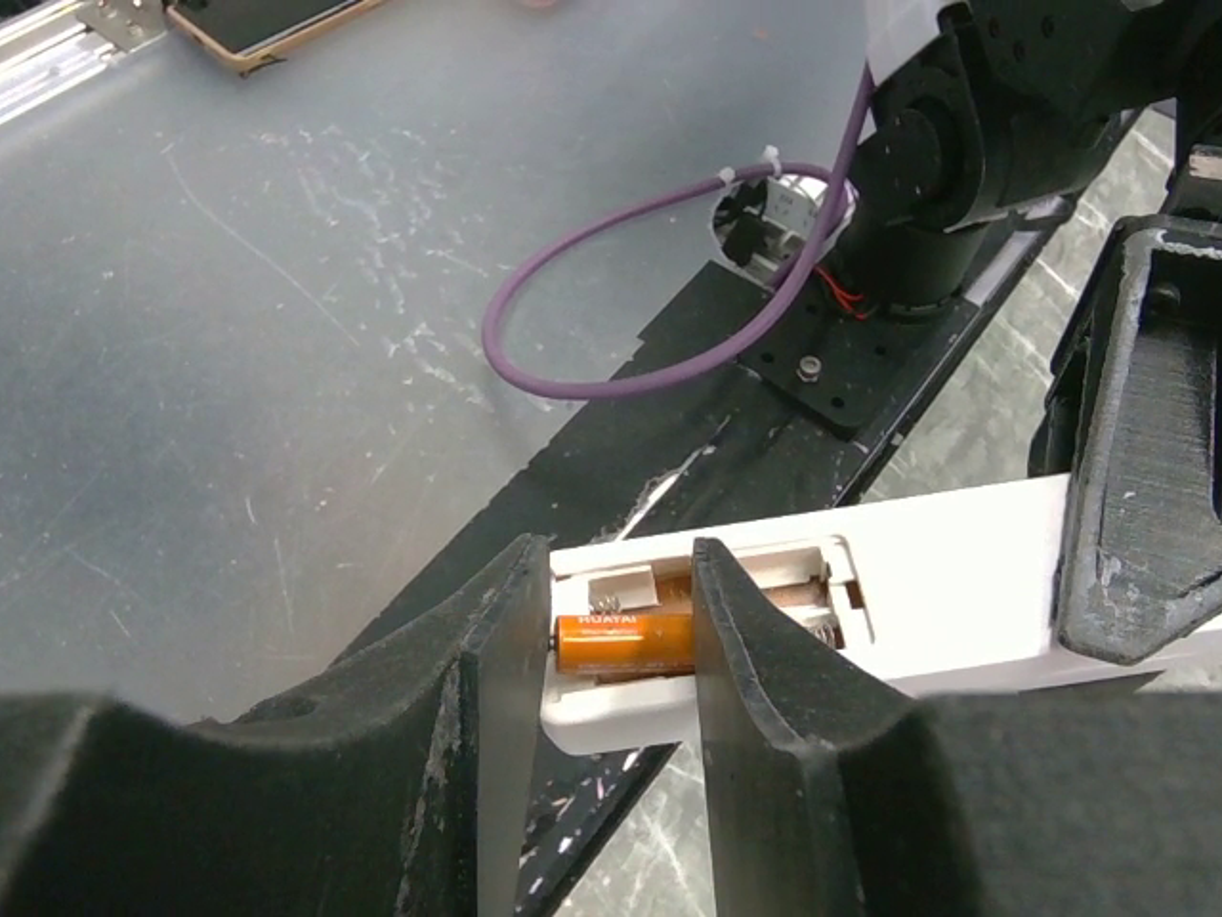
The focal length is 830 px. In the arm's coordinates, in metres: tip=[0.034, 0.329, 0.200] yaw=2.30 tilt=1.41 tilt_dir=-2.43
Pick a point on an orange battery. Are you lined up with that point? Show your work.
Orange battery: pixel (608, 644)
Going straight down, the gripper lands at: (615, 578)
Error right in the picture ~ -0.001 m
Error up in the picture ~ -0.015 m
Picture right, in the arm's axes = (cos(yaw), sin(yaw)) = (cos(2.30), sin(2.30)) = (-0.666, 0.746)
Picture up, in the arm's axes = (-sin(yaw), cos(yaw)) = (-0.746, -0.666)
Move = error right * picture right + error up * picture up = -0.001 * (-0.666, 0.746) + (-0.015) * (-0.746, -0.666) = (0.012, 0.009) m
Target = tip + move = (0.034, 0.329) + (0.012, 0.009) = (0.046, 0.338) m
Distance to move = sqrt(0.012**2 + 0.009**2) = 0.015 m
Lined up (within 0.02 m)? 0.015 < 0.02, so yes
